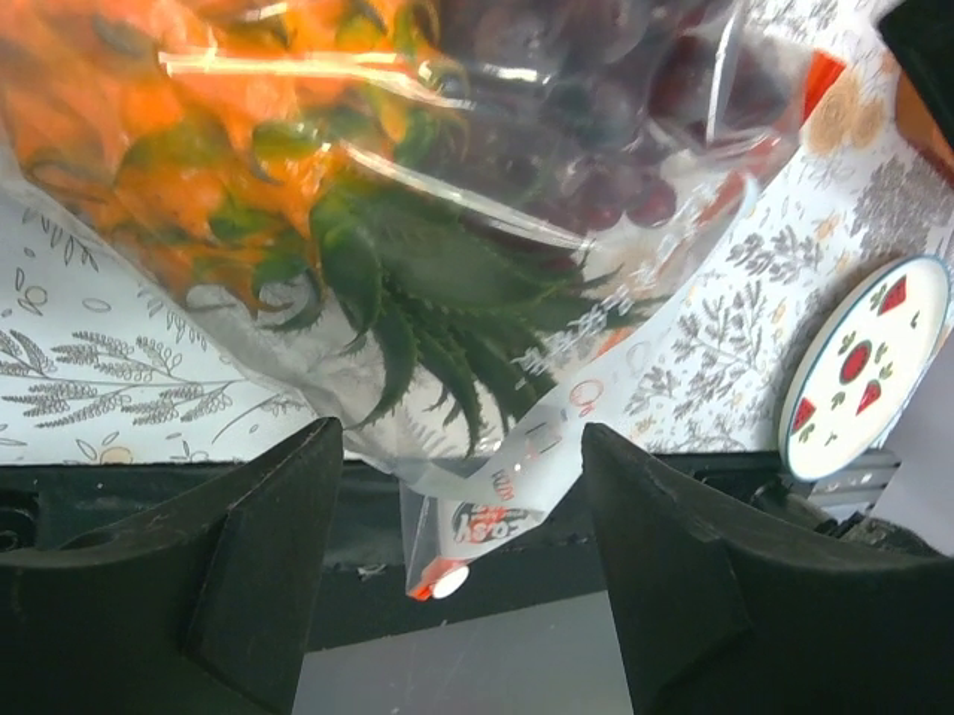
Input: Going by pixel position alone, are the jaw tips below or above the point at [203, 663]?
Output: In the 2D image, the jaw tips are above the point at [203, 663].
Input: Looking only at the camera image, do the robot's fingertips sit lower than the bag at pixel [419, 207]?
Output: Yes.
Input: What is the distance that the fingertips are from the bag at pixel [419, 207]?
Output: Around 5.8 cm to the bag at pixel [419, 207].
